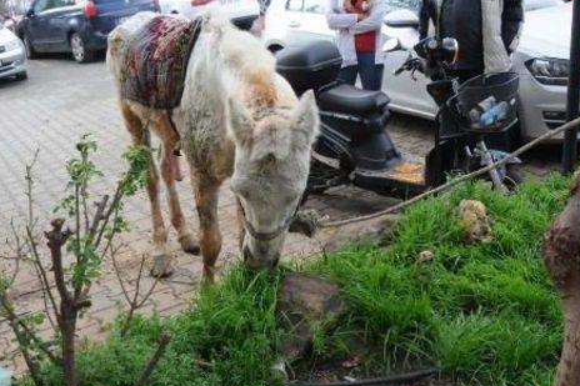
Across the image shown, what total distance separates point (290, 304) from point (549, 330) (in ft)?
4.22

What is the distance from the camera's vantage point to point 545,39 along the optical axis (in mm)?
6053

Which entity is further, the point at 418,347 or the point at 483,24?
the point at 483,24

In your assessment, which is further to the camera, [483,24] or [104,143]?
[104,143]

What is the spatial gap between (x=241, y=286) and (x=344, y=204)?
7.68 feet

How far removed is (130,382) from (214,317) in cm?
57

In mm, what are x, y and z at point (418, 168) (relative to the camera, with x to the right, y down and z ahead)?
(1021, -202, 5061)

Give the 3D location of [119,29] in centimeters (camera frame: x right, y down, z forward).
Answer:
(-137, -131, 488)

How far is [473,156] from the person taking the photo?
15.3ft

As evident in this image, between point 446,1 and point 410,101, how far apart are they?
7.02 feet

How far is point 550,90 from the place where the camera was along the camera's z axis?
5.76 meters

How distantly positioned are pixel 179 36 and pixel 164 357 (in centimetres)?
213

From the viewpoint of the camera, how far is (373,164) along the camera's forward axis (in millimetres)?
5012

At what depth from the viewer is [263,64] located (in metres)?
3.19

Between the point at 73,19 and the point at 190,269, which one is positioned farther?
the point at 73,19

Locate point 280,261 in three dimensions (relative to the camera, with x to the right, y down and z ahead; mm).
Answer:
(-55, 391, 3579)

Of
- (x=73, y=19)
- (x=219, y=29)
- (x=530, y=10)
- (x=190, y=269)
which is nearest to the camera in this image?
(x=219, y=29)

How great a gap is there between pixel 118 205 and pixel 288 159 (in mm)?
746

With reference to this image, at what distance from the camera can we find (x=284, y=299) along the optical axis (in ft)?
10.9

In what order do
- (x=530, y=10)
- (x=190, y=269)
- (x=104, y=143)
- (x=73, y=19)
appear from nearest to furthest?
(x=190, y=269) → (x=530, y=10) → (x=104, y=143) → (x=73, y=19)

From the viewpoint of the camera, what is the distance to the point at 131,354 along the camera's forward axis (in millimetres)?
2719

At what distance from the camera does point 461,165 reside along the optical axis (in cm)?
486

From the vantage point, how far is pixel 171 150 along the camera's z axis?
4.64m
